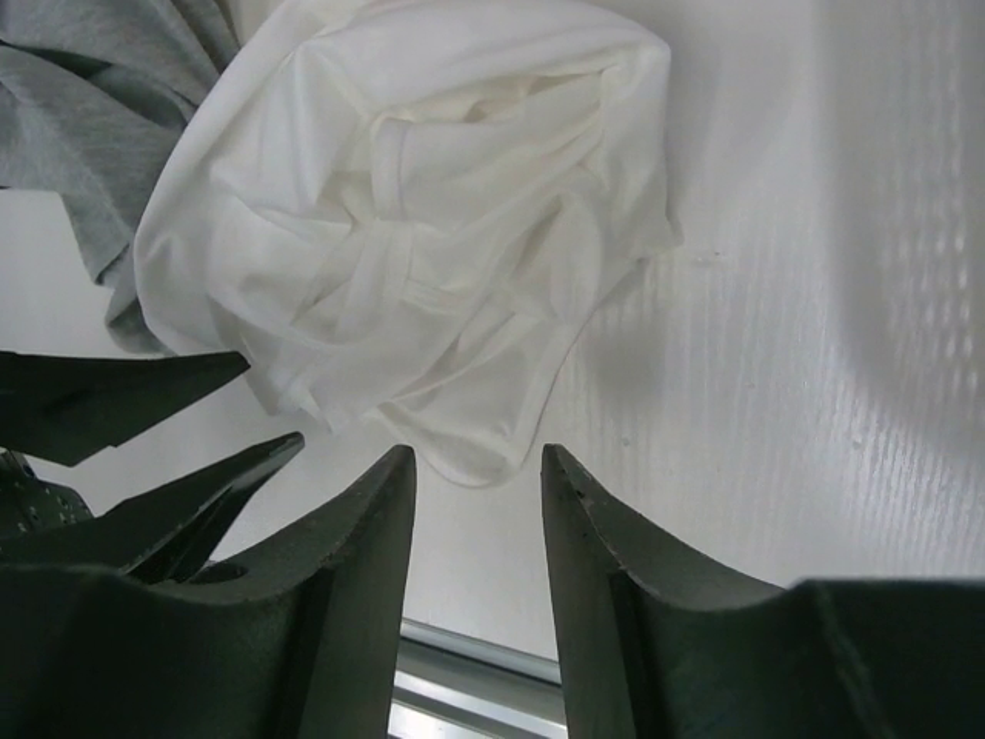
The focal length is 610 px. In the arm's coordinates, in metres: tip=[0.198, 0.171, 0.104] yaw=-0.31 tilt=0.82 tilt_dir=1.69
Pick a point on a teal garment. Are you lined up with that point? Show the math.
Teal garment: at (103, 77)
Going straight down, the gripper lands at: (579, 394)
Error right in the image ≈ -0.184 m
Error up in the image ≈ 0.124 m
Image right, in the arm's axes = (cos(yaw), sin(yaw)) = (cos(-0.31), sin(-0.31)) = (0.952, -0.305)
Image up, in the arm's axes = (-sin(yaw), cos(yaw)) = (0.305, 0.952)
Move = error right * image right + error up * image up = -0.184 * (0.952, -0.305) + 0.124 * (0.305, 0.952) = (-0.137, 0.174) m
New position = tip + move = (0.198, 0.171) + (-0.137, 0.174) = (0.061, 0.345) m
Distance to move = sqrt((-0.137)^2 + 0.174^2) = 0.221 m
Lined up (within 0.02 m)? 0.221 >= 0.02, so no
